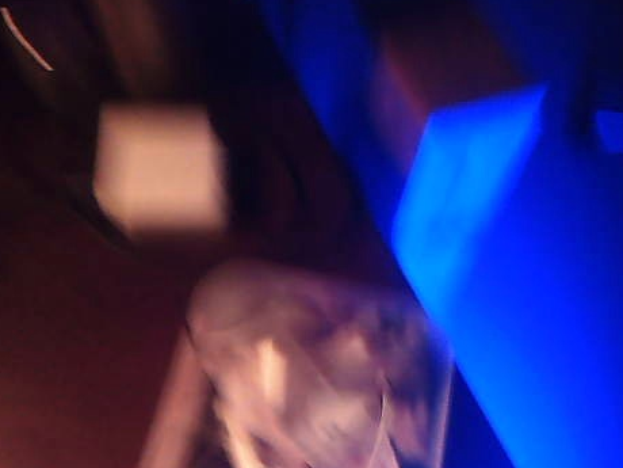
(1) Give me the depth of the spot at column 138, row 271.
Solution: The spot at column 138, row 271 appears at a camera distance of 45.1 centimeters.
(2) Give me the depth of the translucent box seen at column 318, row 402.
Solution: The translucent box seen at column 318, row 402 appears at a camera distance of 34.3 centimeters.
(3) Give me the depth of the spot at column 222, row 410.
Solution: The spot at column 222, row 410 appears at a camera distance of 34.1 centimeters.
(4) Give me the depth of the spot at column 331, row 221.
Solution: The spot at column 331, row 221 appears at a camera distance of 47.9 centimeters.
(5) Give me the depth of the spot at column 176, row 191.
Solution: The spot at column 176, row 191 appears at a camera distance of 45.0 centimeters.
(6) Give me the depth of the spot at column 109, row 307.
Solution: The spot at column 109, row 307 appears at a camera distance of 43.8 centimeters.
